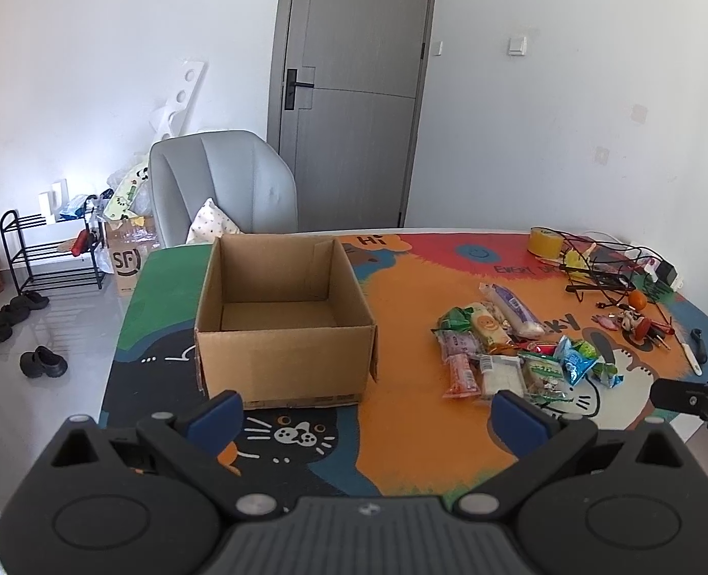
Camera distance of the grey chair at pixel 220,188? That's 104.3 centimeters.
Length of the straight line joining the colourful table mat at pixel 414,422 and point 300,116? Close to 193.8 centimeters.
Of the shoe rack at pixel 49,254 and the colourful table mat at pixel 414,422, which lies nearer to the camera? Should be the colourful table mat.
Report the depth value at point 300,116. 193.0 centimeters or so.
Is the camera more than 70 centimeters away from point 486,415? no
